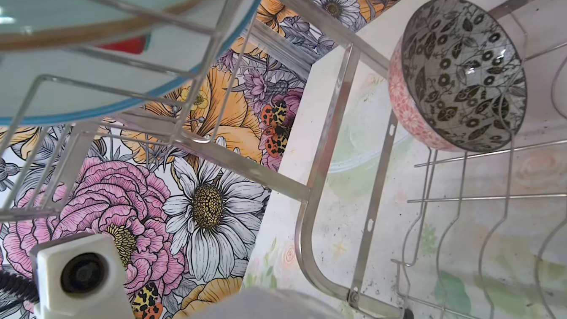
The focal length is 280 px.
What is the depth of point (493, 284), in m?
0.240
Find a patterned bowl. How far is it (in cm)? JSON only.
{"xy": [465, 74], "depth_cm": 26.0}
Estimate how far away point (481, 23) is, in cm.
23.6
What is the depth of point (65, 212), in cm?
59.9
